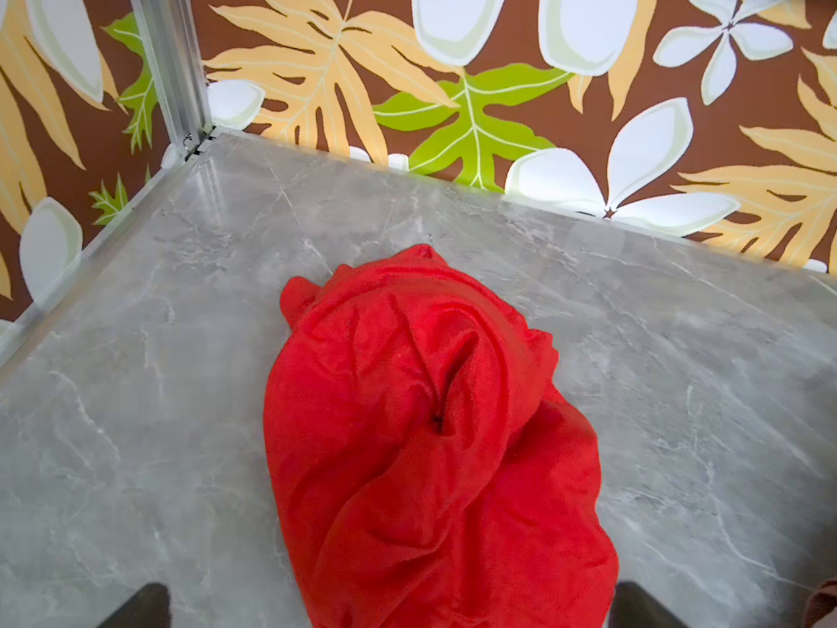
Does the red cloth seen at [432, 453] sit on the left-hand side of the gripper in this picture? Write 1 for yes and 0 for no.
0
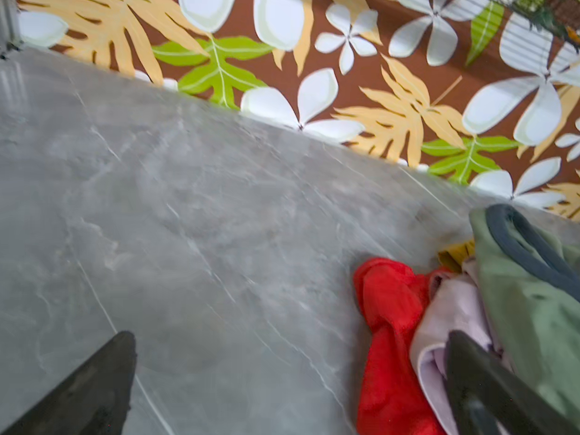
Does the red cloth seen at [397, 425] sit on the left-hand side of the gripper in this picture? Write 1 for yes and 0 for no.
0
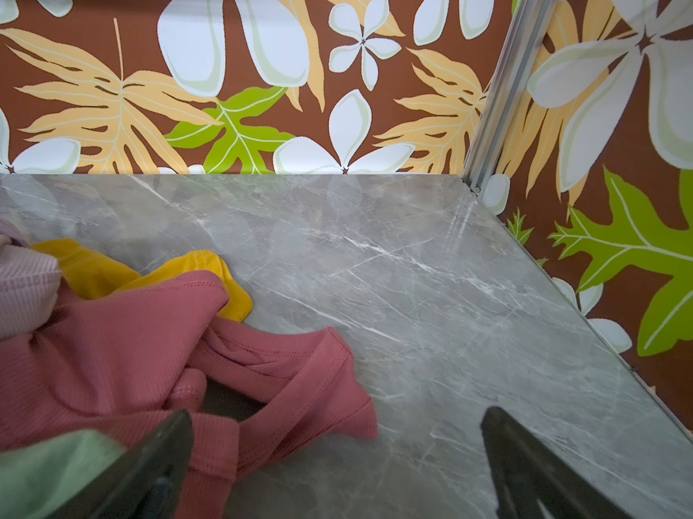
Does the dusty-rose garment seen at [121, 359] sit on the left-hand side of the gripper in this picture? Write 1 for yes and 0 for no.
1
